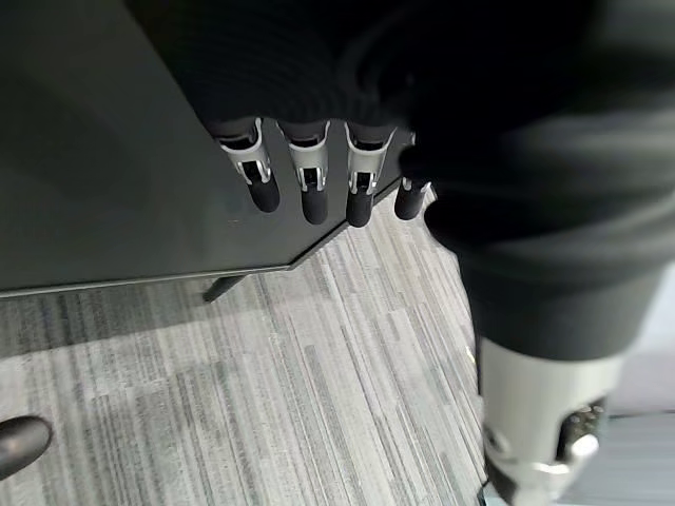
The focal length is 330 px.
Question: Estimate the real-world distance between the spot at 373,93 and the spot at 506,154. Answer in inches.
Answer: Around 1.1 inches, point to point.

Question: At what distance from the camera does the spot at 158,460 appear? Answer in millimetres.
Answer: Its depth is about 520 millimetres.

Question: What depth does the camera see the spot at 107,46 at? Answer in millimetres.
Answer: 147 millimetres.

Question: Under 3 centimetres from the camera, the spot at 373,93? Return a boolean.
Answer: false

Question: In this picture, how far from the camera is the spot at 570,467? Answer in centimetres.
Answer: Estimated at 8.2 centimetres.

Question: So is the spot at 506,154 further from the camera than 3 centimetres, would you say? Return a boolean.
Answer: true

